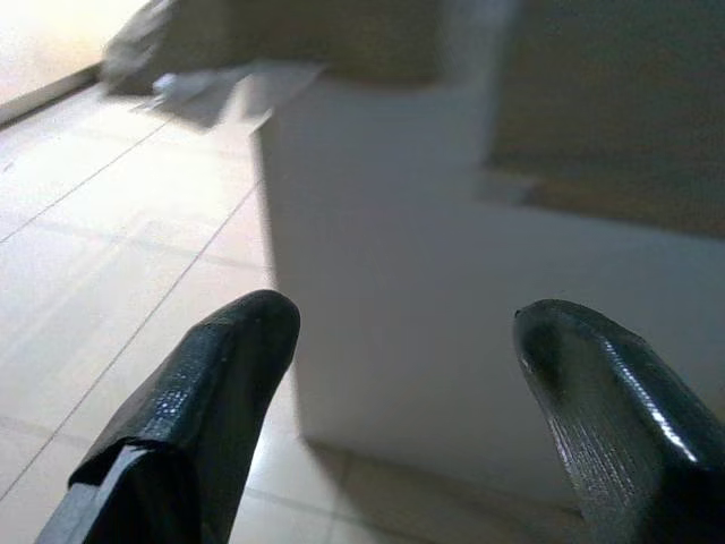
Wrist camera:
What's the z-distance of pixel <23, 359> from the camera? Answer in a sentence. Pixel <23, 359> is at a depth of 996 millimeters.
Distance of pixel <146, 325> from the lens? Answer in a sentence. The estimated depth of pixel <146, 325> from the camera is 1080 millimeters.
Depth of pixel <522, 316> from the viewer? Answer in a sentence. In this image, the depth of pixel <522, 316> is roughly 102 millimeters.
